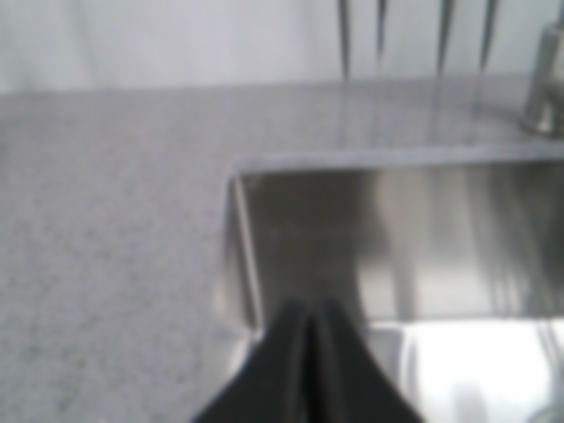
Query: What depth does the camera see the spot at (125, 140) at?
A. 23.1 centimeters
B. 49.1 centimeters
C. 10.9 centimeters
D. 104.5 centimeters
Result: B
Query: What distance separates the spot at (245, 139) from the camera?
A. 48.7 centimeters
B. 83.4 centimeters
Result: A
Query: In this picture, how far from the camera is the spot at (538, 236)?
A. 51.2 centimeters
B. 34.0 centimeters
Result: A
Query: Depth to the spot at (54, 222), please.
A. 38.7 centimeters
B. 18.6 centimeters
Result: A
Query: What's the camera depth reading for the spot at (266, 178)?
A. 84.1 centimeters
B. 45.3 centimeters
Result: B
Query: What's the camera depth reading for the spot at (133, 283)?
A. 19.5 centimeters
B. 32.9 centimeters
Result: B
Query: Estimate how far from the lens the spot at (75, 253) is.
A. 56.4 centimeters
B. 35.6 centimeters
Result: B
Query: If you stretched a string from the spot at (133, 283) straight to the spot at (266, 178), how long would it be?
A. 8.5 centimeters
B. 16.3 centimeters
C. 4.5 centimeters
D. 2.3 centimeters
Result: B
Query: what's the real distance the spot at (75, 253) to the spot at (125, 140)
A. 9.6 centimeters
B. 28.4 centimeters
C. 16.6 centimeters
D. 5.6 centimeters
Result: C
